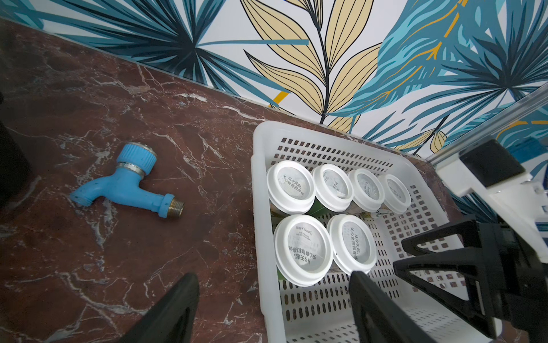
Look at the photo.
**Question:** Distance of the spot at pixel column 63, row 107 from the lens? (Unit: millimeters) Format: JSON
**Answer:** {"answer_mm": 259}

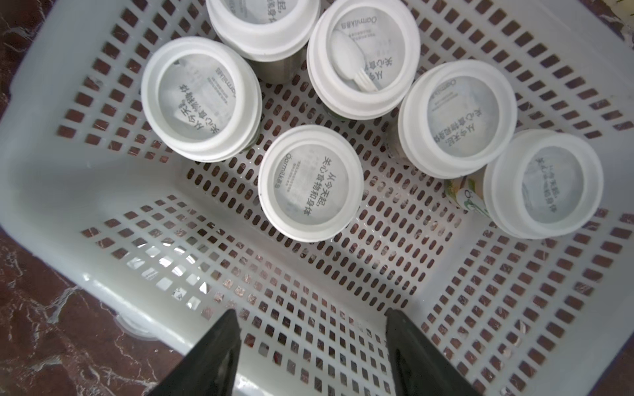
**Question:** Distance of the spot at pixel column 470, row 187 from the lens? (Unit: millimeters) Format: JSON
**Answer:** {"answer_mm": 181}

